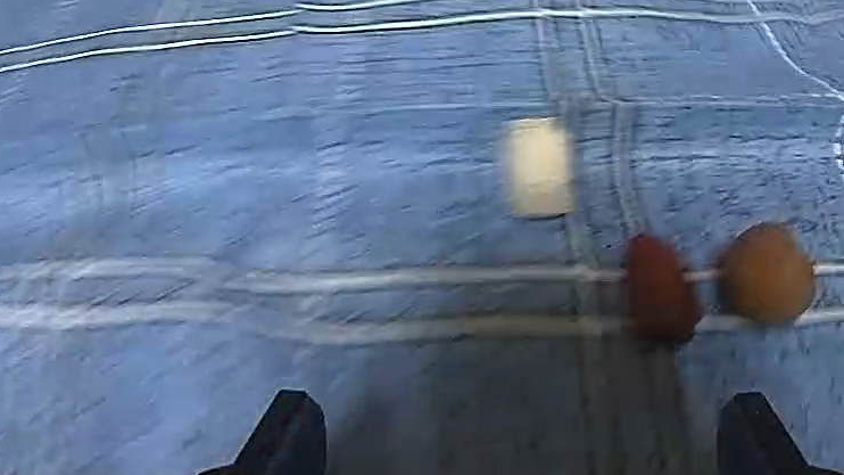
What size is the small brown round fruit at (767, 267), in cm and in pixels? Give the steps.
True size: about 2.4 cm
Endpoints: (767, 223), (767, 324)
Size in the image = 324 - 223 = 101 px
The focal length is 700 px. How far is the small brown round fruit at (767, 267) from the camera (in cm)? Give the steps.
Distance from the camera = focal length * true size / size in the image = 700 * 2.4 / 101 = 16.6 cm
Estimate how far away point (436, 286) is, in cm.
17.3
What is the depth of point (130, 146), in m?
0.203
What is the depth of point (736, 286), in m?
0.165
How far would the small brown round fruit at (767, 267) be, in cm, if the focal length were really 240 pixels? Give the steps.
Distance from the camera = focal length * true size / size in the image = 240 * 2.4 / 101 = 5.7 cm
